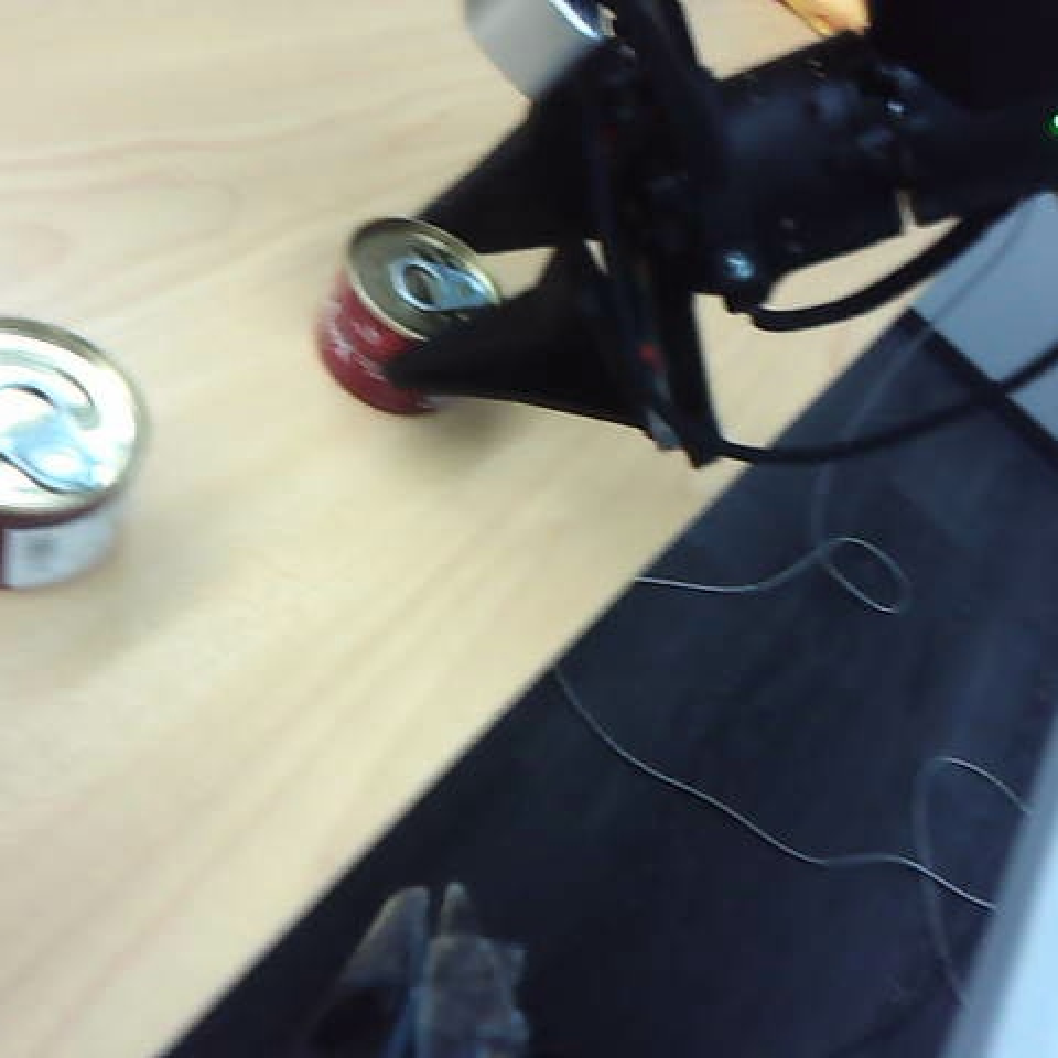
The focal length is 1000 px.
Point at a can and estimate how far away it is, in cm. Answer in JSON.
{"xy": [14, 424], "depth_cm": 22.8}
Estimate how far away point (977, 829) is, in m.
1.40
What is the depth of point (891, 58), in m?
0.26
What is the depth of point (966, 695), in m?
1.55
